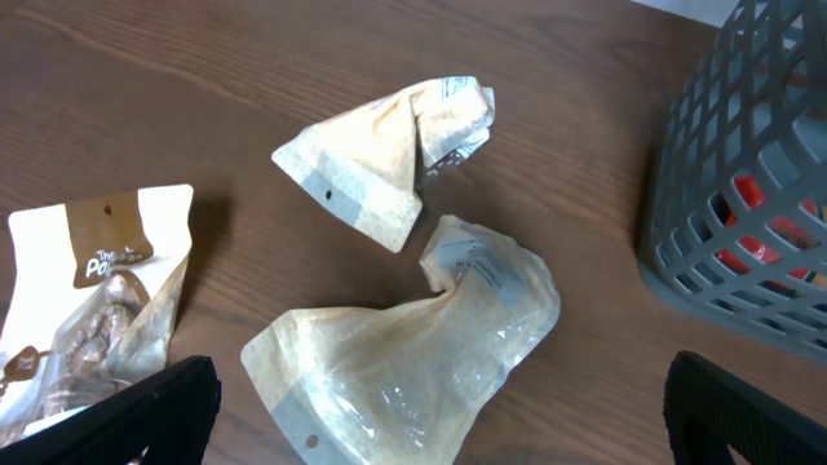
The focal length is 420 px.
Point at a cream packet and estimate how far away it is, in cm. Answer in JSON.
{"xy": [377, 381], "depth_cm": 26.0}
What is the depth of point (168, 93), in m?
0.40
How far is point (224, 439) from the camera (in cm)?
27.4
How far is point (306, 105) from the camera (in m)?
0.41
